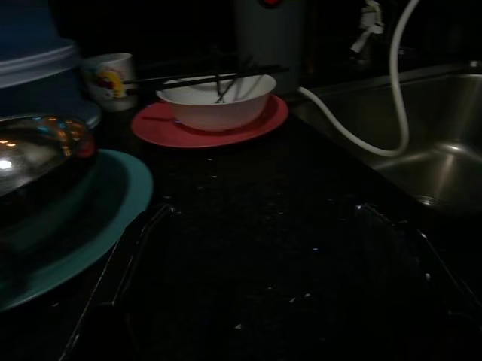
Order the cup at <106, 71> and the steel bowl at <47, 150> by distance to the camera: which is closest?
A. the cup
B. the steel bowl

B

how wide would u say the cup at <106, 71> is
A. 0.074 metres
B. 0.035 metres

A

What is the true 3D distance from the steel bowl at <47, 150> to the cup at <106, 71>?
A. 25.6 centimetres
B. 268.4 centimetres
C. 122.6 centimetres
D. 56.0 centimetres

A

